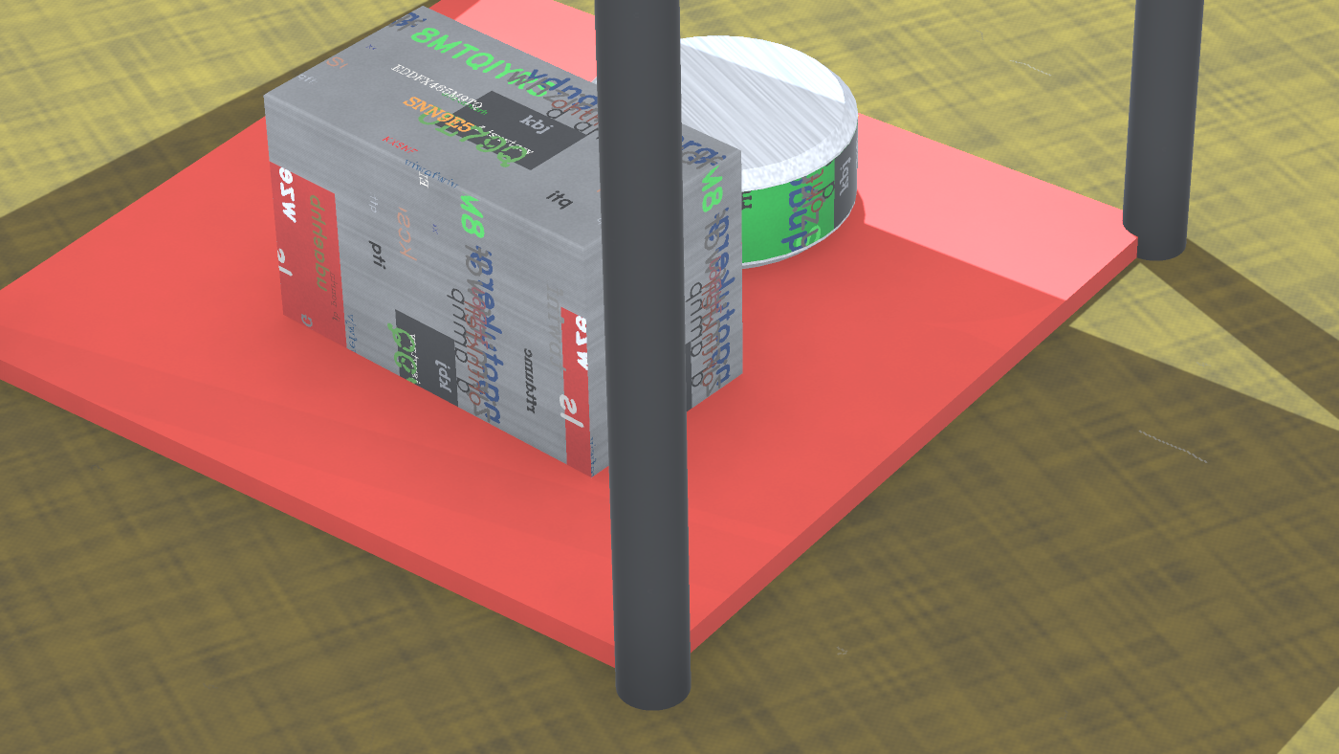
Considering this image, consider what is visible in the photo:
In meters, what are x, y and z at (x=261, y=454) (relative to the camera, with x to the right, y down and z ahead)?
(-0.114, 0.021, 1.090)

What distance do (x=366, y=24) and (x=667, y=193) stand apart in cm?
39.4

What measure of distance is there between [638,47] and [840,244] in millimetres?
285

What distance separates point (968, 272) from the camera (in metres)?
1.16

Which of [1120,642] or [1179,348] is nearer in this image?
[1120,642]

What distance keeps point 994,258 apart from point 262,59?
26.5 centimetres

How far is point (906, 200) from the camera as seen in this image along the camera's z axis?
1189mm

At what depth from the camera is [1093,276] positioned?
1.16 m

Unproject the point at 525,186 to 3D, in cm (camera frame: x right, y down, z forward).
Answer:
(-3.9, -5.2, 105.8)

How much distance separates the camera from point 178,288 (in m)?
1.16

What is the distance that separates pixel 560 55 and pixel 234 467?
0.768 ft

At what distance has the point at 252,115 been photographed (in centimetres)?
124.9

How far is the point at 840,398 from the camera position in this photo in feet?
3.63

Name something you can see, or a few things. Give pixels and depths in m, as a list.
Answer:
- box (480, 229): 1.060 m

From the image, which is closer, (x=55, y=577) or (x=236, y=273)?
(x=55, y=577)

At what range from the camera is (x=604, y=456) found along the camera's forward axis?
1079 mm

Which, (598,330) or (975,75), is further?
(975,75)

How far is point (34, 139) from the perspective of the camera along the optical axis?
124.0 centimetres
